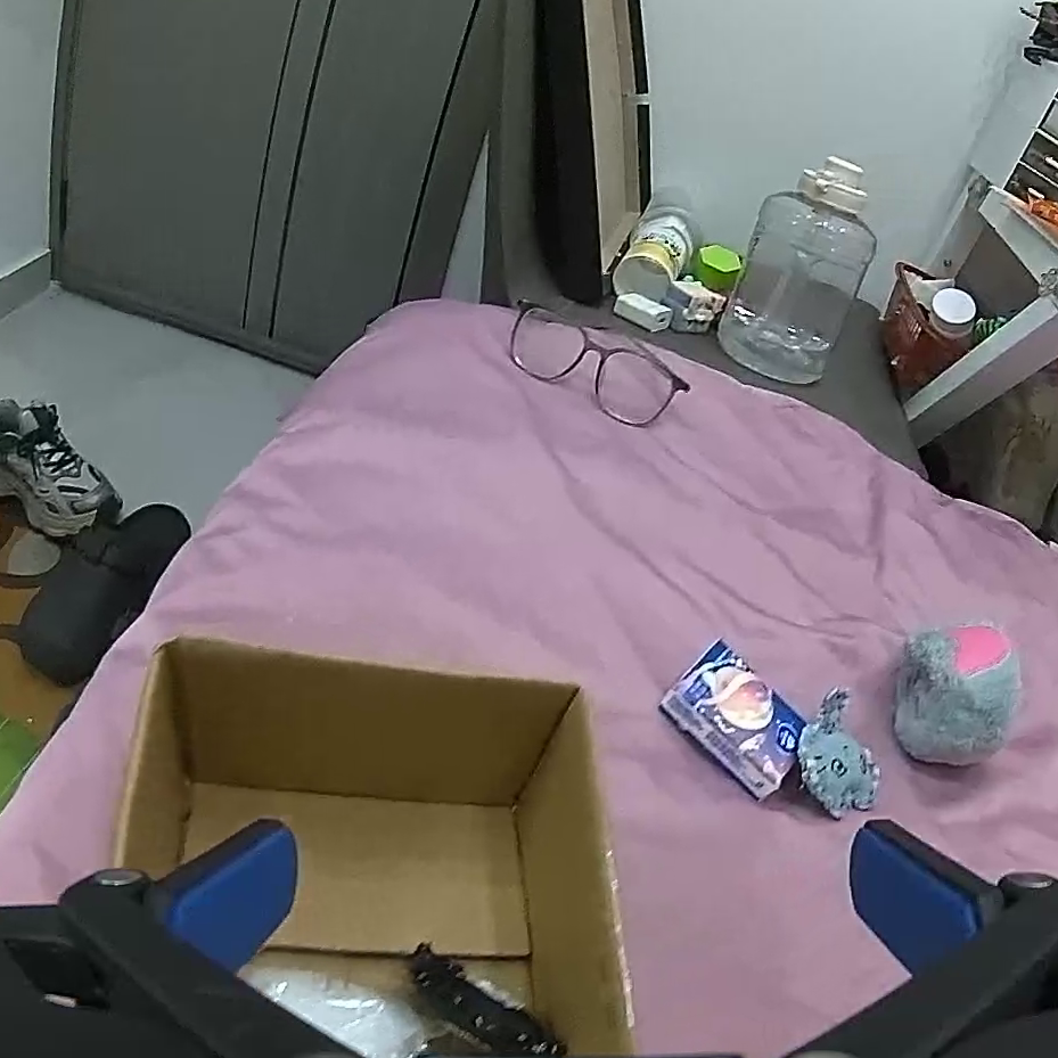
- What distance separates the cardboard box @ (443, 809) from the pink bedspread @ (443, 510)? Roughly is fine. Tell me briefly.
- About 7 inches apart.
- depth of the pink bedspread @ (443, 510)
Roughly is fine. Tell me briefly.
- Somewhere near 19 inches.
- How big is the blue tissue pack @ (733, 716) along its longest side? Roughly is fine. Tell me briefly.
- Maybe 3 inches.
- The cardboard box @ (443, 809) is how far from the camera? Roughly is fine. Tell me briefly.
- It's roughly 14 inches from the lens.
